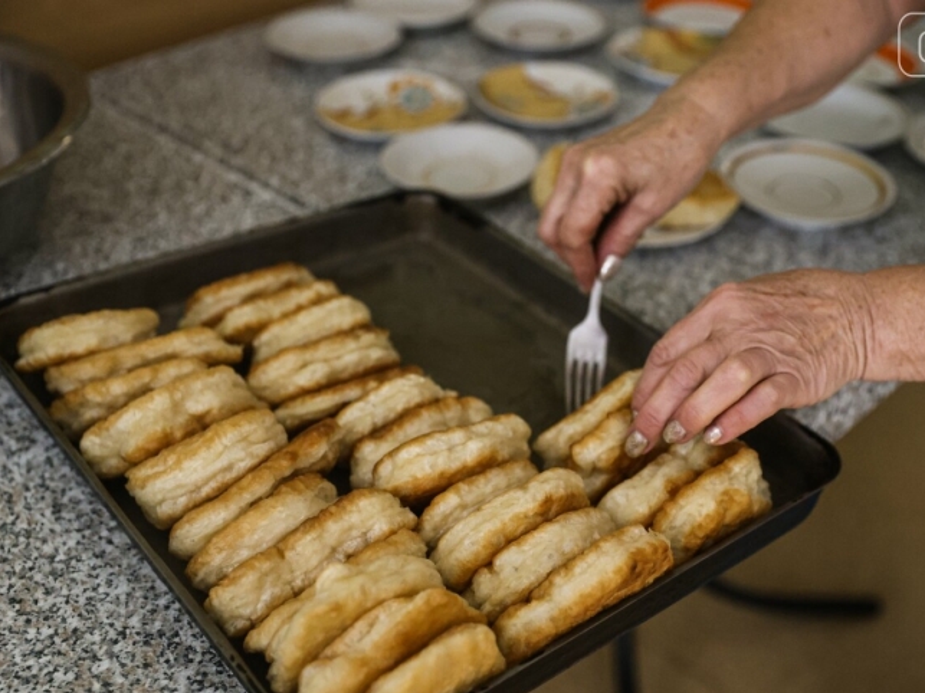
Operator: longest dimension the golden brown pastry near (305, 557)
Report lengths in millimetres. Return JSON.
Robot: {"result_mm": 119}
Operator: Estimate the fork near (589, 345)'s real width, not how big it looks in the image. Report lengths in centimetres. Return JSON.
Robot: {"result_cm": 2.6}
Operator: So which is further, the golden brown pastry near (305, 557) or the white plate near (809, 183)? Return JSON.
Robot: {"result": "white plate"}
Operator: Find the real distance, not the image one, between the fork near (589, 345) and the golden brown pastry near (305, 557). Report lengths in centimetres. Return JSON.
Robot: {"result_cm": 26.2}
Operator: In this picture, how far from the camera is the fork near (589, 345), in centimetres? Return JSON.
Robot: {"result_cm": 98.5}
